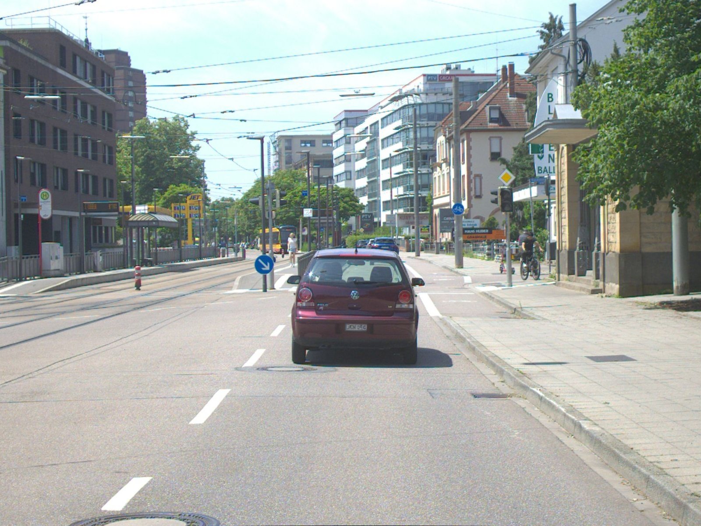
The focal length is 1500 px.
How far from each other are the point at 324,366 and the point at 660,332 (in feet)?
22.1

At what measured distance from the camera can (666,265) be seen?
115 feet

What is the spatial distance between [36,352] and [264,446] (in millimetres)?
11258

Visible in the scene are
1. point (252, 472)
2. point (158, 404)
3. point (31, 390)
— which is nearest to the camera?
point (252, 472)

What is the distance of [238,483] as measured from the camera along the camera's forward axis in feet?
31.1

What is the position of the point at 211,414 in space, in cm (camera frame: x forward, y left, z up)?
(1347, 124, -135)

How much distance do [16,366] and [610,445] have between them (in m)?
10.7

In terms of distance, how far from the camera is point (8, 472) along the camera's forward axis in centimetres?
1029

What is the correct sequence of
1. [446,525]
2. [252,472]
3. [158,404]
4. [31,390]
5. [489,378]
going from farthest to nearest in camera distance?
[489,378] → [31,390] → [158,404] → [252,472] → [446,525]

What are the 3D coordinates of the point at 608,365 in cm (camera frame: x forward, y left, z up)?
(1760, -303, -119)

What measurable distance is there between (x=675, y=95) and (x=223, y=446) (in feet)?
60.5

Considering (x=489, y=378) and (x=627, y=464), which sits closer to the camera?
(x=627, y=464)

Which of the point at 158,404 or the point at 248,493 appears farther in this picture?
the point at 158,404

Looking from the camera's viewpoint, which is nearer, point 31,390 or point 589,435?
point 589,435

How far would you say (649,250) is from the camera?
115ft

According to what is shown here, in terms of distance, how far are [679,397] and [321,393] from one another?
3.70 m

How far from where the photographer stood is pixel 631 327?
81.1 feet

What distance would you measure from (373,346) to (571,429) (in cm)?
567

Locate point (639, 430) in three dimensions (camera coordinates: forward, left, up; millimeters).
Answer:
(11580, -2230, -1284)

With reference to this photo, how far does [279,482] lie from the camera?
9.66 metres

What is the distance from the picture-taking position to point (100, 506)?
28.7ft

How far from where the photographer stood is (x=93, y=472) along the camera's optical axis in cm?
1009

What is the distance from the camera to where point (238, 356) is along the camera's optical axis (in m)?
20.4
